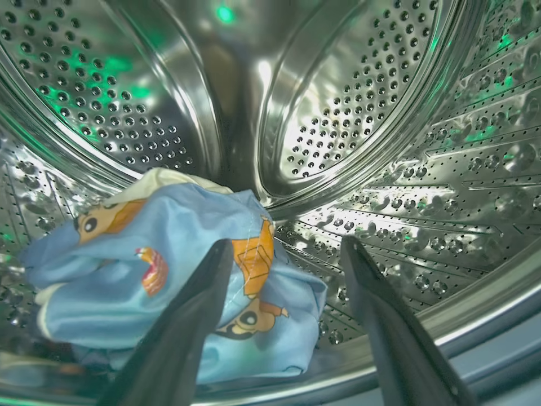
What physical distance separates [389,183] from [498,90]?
0.14m

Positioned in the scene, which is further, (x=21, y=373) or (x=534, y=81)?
(x=534, y=81)

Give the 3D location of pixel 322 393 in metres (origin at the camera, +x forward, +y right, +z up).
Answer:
(0.143, 0.027, -0.100)

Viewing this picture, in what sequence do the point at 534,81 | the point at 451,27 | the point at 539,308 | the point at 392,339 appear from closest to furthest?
the point at 392,339, the point at 539,308, the point at 534,81, the point at 451,27

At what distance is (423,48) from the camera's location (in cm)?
29.0

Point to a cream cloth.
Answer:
(160, 175)

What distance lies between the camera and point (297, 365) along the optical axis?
0.15m

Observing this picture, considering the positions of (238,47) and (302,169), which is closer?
(238,47)

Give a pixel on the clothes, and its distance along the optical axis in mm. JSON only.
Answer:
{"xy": [160, 271], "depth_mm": 138}

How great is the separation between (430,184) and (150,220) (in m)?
0.27

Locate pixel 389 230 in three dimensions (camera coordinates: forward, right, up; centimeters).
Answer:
(29.7, 13.3, -3.1)

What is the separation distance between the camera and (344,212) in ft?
1.15

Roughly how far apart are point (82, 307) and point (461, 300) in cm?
19.2

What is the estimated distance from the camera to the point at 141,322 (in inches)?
5.17

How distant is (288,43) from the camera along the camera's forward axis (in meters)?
0.26

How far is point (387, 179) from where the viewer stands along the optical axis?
331 millimetres

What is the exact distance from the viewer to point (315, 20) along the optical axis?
0.821 feet

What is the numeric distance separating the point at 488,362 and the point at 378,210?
0.703ft

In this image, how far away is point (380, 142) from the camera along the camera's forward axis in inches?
13.79
